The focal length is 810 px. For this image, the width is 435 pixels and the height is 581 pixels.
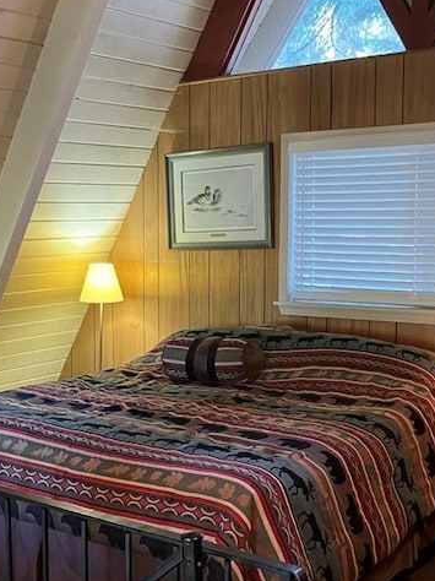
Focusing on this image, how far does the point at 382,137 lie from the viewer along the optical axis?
3.75 meters

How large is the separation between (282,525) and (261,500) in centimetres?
9

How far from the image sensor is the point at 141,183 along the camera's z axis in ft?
15.2

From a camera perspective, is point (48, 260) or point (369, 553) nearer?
point (369, 553)

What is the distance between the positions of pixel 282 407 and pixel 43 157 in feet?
4.92

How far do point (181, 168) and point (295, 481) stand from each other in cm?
248

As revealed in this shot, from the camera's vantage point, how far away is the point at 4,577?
8.52ft

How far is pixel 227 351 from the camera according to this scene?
138 inches

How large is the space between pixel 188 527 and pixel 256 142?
8.05 feet

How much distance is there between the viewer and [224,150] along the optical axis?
168 inches

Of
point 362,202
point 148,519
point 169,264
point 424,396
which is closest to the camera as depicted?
point 148,519

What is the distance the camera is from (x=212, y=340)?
3.64 meters

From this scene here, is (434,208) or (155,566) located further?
(434,208)

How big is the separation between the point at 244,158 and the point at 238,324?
33.6 inches

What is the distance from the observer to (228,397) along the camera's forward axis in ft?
10.8

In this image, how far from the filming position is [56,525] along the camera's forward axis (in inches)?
95.4

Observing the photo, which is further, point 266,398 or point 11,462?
point 266,398

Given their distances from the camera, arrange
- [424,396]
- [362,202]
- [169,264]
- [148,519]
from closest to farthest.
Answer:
[148,519]
[424,396]
[362,202]
[169,264]

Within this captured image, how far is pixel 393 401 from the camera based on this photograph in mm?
3111

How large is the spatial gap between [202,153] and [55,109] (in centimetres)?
108

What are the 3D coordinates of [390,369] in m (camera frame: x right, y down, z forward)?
(0.71, 0.33, 3.38)

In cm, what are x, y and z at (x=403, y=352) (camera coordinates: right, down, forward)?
(79, 26, 348)

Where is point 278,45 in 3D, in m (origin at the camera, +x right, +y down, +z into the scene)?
(0.30, -1.22, 4.16)
